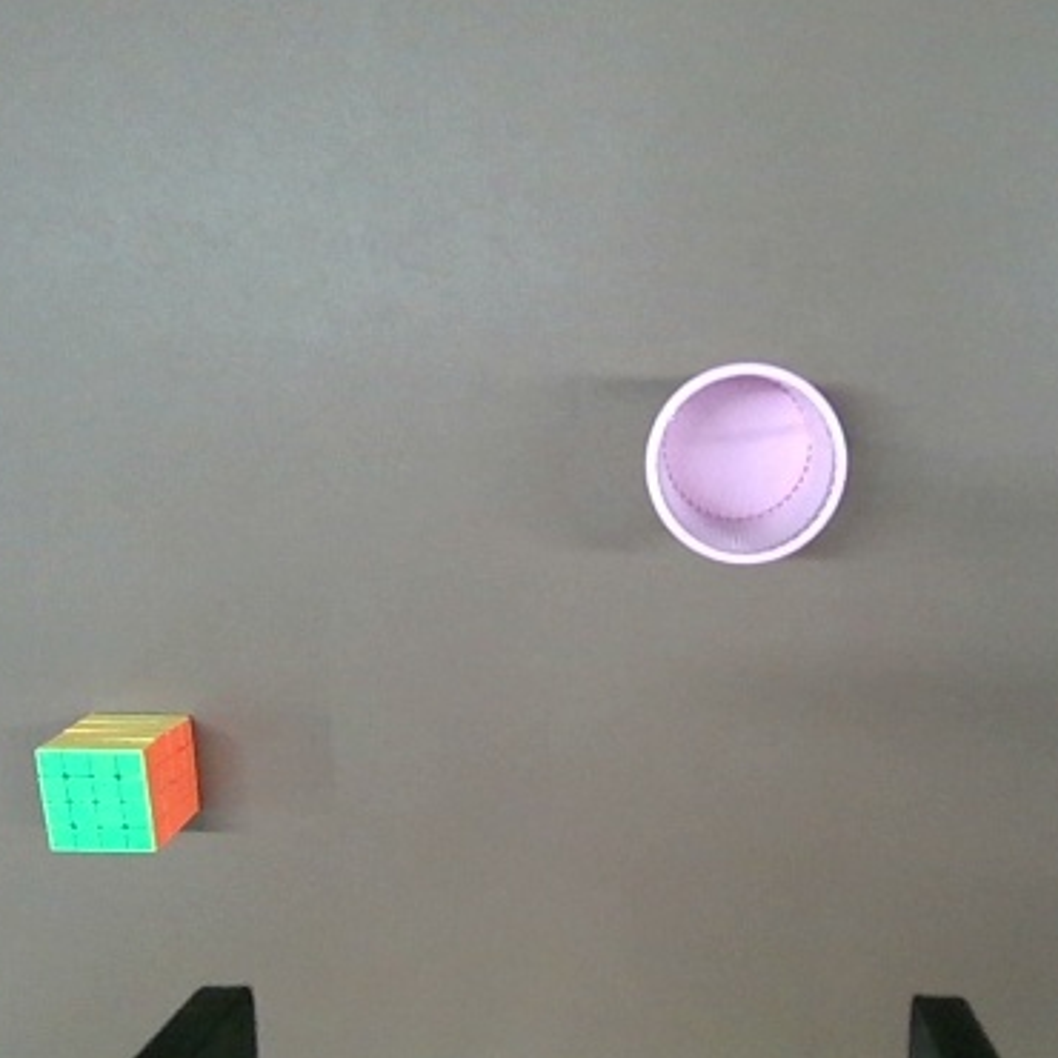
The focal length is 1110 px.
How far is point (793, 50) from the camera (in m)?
0.541
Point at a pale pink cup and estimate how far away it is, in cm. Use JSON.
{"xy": [747, 447], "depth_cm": 58.6}
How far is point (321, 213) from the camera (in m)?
0.567
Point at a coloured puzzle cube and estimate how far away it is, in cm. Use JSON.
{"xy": [118, 776], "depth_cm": 58.5}
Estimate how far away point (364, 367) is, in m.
0.586
